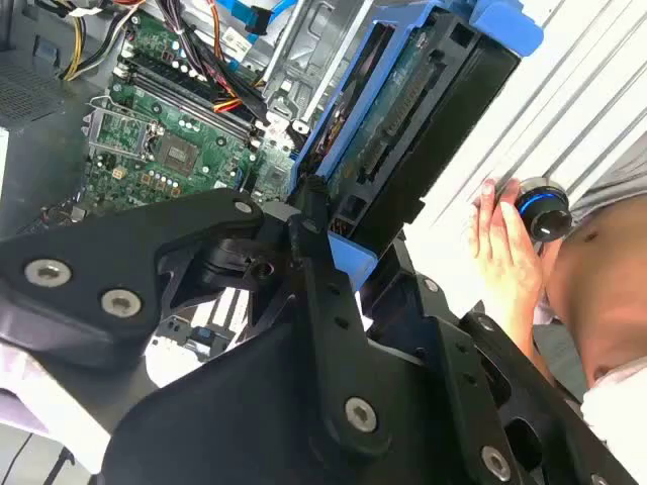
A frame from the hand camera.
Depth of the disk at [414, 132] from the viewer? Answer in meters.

0.110

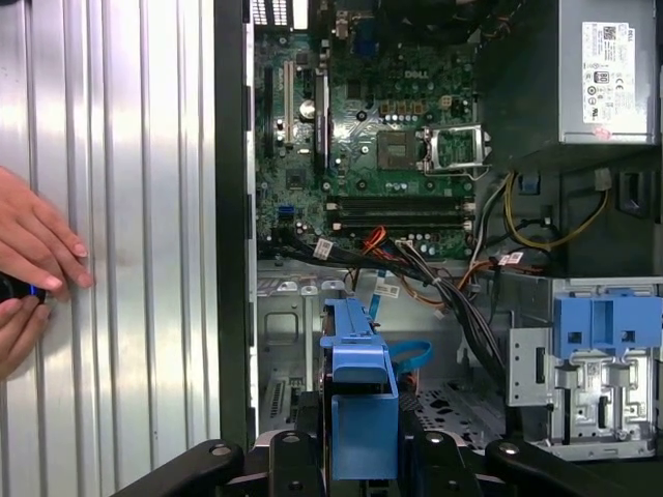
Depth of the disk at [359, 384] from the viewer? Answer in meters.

0.131

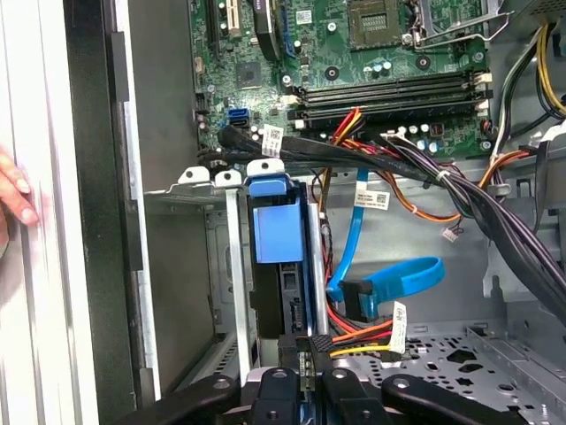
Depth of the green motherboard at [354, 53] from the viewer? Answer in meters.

0.294

